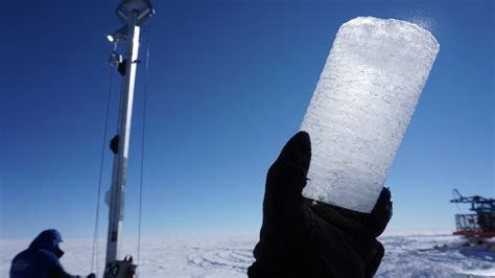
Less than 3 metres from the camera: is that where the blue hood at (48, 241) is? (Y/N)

N

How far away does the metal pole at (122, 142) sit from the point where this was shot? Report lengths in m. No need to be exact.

4.7 metres or so.

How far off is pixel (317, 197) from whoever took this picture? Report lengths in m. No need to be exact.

Its depth is about 1.8 metres.

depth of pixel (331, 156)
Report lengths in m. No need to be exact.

About 1.9 metres from the camera.

